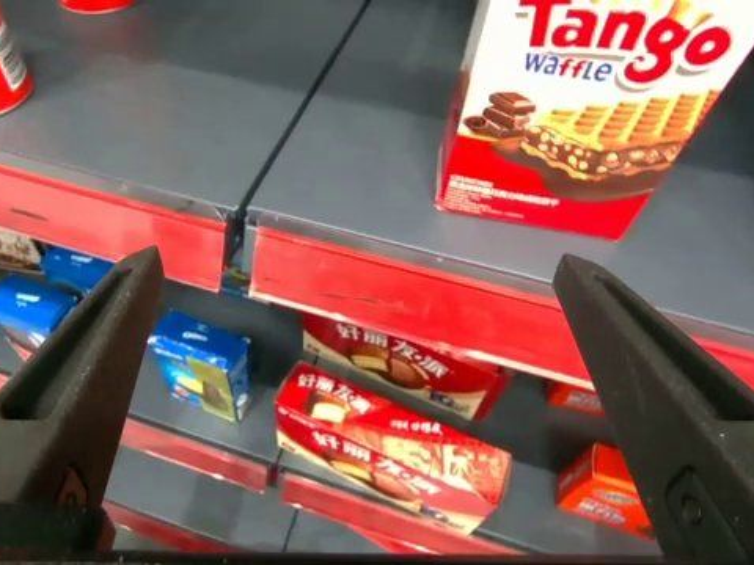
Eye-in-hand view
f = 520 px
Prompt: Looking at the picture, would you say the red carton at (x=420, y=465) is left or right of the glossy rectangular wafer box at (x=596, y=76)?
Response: left

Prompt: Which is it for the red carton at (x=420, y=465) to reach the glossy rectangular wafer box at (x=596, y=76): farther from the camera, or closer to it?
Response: closer

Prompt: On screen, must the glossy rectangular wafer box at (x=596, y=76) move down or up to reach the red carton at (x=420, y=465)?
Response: down

